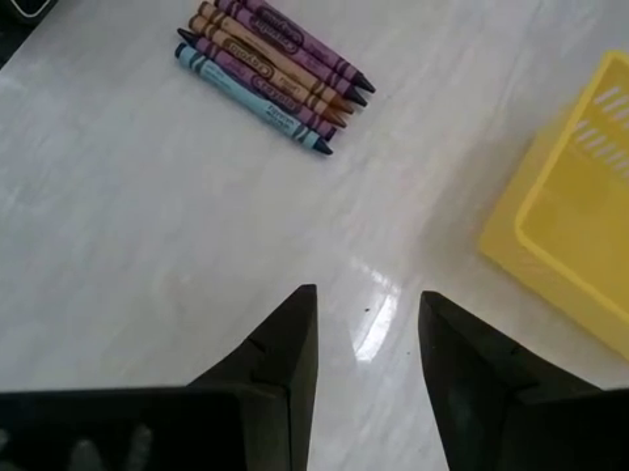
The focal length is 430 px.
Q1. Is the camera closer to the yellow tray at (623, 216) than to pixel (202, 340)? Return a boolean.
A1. False

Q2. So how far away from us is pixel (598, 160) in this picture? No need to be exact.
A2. 241 millimetres

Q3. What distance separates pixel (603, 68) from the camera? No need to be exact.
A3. 192 millimetres

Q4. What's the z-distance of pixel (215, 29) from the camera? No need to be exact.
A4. 213 millimetres

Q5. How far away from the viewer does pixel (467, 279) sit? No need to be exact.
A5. 227 millimetres

